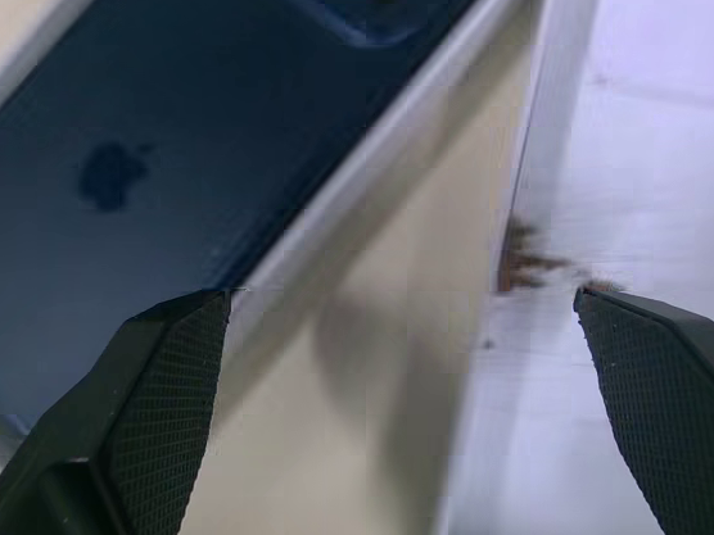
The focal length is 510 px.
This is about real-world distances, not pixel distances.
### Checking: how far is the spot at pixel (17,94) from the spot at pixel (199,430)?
99mm

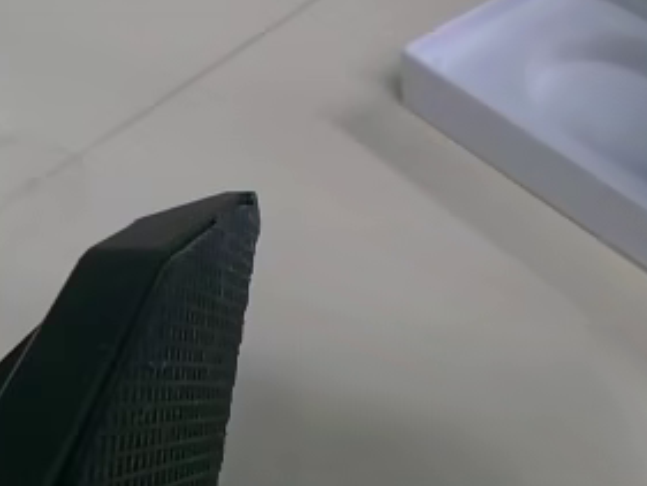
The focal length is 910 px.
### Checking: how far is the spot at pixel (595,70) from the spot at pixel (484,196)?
68mm

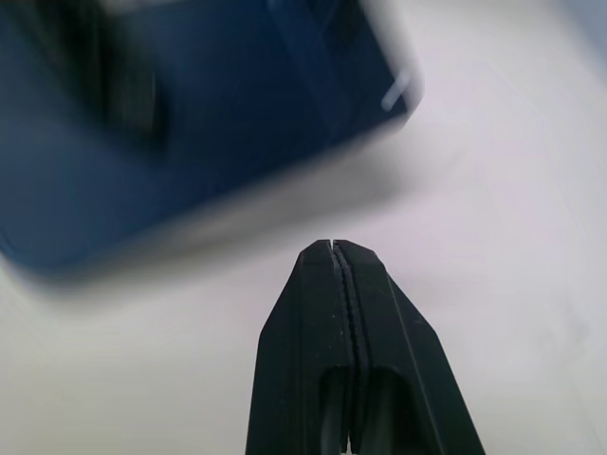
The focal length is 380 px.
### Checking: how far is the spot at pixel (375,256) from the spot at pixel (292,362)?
31mm

